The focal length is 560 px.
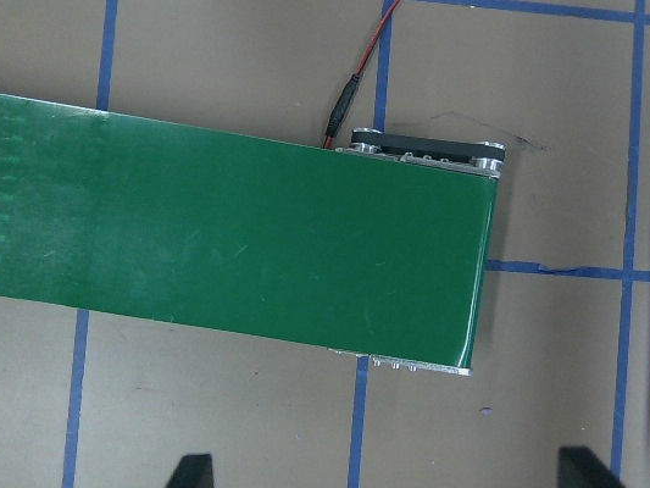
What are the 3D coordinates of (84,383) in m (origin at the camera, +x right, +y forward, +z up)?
(-0.206, 0.488, -0.120)

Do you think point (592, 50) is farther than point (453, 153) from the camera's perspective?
Yes

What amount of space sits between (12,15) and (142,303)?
0.284m

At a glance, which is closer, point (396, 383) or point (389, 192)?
point (389, 192)

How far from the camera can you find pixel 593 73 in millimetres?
512

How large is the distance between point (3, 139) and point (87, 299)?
5.33 inches

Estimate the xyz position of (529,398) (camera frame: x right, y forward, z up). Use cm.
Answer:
(18.4, 50.0, -13.9)

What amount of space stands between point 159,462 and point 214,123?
298 millimetres

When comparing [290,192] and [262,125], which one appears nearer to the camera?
[290,192]

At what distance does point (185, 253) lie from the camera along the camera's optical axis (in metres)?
0.429

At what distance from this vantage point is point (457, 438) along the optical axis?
0.497 metres

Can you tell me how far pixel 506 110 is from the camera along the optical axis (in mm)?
508

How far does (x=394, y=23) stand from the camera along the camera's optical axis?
50.7 cm

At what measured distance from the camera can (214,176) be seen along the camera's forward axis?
0.431 meters

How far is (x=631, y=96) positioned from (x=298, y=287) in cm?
35.7

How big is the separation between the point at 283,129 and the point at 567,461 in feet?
1.335

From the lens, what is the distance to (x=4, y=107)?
16.94 inches

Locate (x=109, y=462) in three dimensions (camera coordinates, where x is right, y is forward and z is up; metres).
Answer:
(-0.185, 0.487, -0.188)

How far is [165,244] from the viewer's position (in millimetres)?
429

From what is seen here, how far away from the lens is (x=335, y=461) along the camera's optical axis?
19.38 inches

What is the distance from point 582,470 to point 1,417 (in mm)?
498
